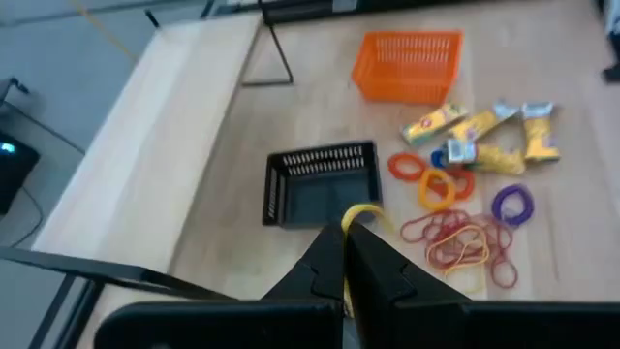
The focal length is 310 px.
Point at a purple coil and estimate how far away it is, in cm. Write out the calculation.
Position in the image: (517, 189)
Edges: (495, 217), (530, 194)
Apparent size = √((530 − 495)² + (217 − 194)²) = 42 px
Actual size ≈ 5.3 cm
Distance = focal length × actual size ÷ apparent size = 310 × 5.3 ÷ 42 = 39.1 cm
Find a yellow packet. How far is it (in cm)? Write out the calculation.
Position in the image: (418, 131)
Edges: (406, 139), (462, 107)
Apparent size = √((462 − 406)² + (139 − 107)²) = 64 px
Actual size ≈ 9.2 cm
Distance = focal length × actual size ÷ apparent size = 310 × 9.2 ÷ 64 = 44.6 cm
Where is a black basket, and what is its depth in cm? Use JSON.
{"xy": [322, 179], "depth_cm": 47.2}
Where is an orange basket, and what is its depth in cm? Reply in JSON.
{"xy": [405, 71], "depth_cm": 53.1}
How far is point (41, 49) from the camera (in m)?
2.534
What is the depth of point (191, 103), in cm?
40.8
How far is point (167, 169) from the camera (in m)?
0.361
